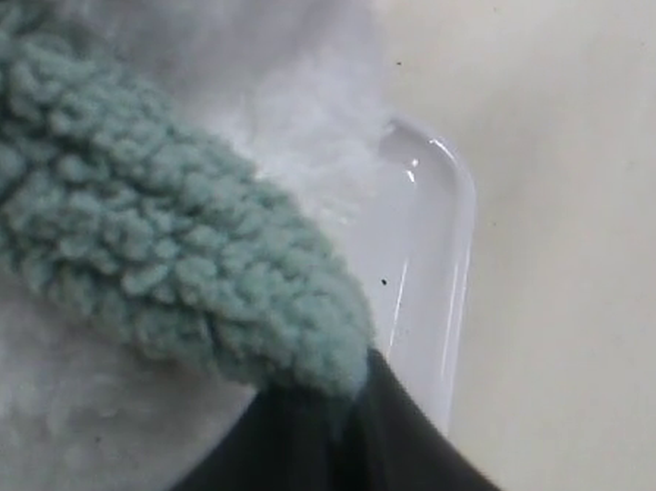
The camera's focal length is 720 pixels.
As far as I can tell, the surface at 430,12 is 34.8 centimetres from the camera.
Of the two, the surface at 405,25 and the surface at 625,54, the one nearest the camera is the surface at 405,25.
Looking through the camera, the surface at 628,367 is about 26.8 centimetres away.
As far as I can tell, the surface at 570,351 is 26.2 centimetres from the camera.
Between the surface at 570,351 and the surface at 625,54, the distance is 21.1 centimetres.
